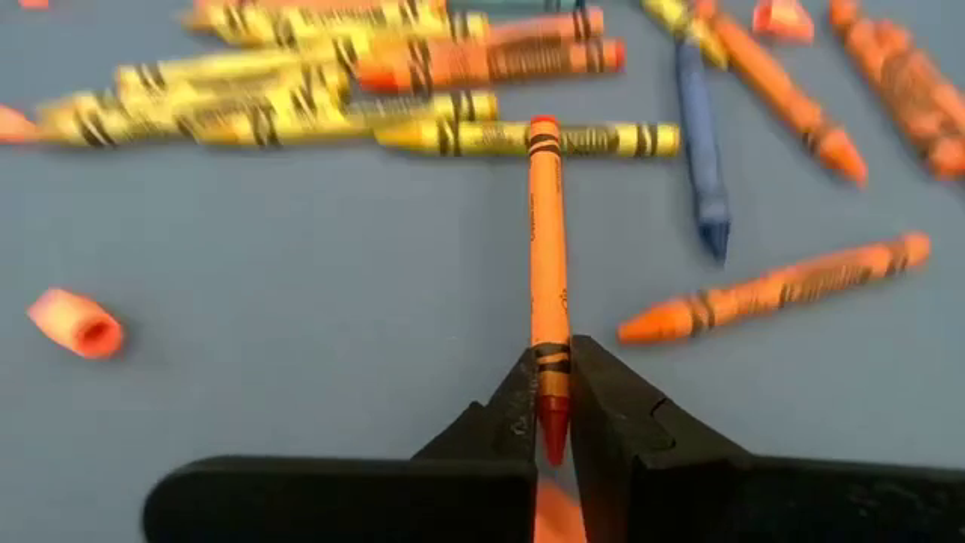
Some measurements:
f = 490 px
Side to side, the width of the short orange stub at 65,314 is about 1 cm.
